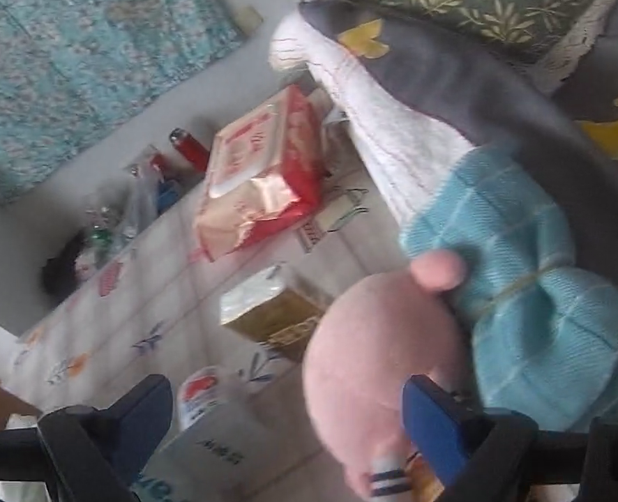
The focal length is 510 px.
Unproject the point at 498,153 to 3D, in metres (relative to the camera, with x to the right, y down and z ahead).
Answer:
(0.101, -0.052, 0.264)

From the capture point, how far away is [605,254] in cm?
20.7

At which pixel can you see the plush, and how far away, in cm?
(375, 368), 23.3 cm

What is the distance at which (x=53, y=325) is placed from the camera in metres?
0.734

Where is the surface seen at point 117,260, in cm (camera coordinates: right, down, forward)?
(-27.0, 1.3, 70.6)

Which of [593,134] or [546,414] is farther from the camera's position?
[593,134]

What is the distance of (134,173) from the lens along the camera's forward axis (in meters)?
2.001

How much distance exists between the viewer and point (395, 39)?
0.401 metres

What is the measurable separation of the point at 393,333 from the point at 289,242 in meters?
0.251

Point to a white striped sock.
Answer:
[386,487]

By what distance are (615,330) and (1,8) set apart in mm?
2022

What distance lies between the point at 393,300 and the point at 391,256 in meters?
0.144

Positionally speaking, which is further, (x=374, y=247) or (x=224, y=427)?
(x=374, y=247)

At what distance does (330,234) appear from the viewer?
442 mm

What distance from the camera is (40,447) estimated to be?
78mm

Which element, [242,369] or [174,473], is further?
[242,369]

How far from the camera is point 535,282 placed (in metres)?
0.209

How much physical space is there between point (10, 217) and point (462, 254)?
7.120 ft

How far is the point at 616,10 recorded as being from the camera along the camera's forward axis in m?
0.330
